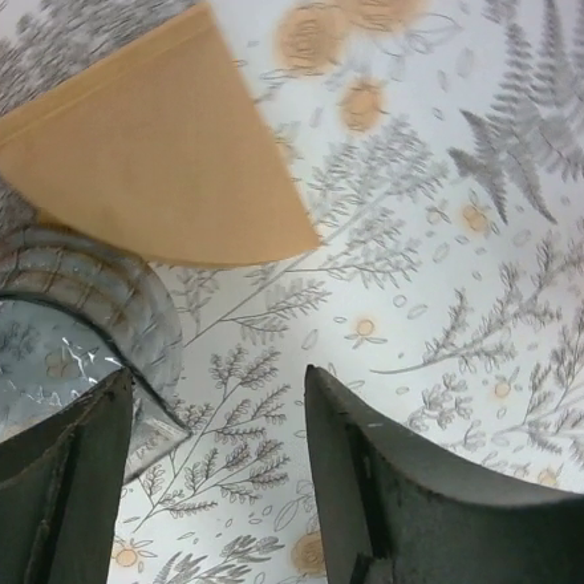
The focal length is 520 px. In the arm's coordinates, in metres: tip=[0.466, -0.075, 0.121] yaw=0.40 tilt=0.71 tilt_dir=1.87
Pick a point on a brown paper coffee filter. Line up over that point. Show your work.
Brown paper coffee filter: at (150, 154)
Spot straight below the gripper: (200, 320)
Offset right in the picture ~ -0.022 m
Offset up in the picture ~ 0.074 m
Picture right, in the arm's axes = (cos(yaw), sin(yaw)) = (cos(0.40), sin(0.40)) = (0.921, 0.389)
Picture up, in the arm's axes = (-sin(yaw), cos(yaw)) = (-0.389, 0.921)
Move = offset right * picture right + offset up * picture up = -0.022 * (0.921, 0.389) + 0.074 * (-0.389, 0.921) = (-0.049, 0.060) m
Goal = tip + move = (0.466, -0.075) + (-0.049, 0.060) = (0.417, -0.015) m
Length of the move = sqrt((-0.049)**2 + 0.060**2) = 0.077 m
Lined up before moving (within 0.02 m)? 0.077 >= 0.02, so no
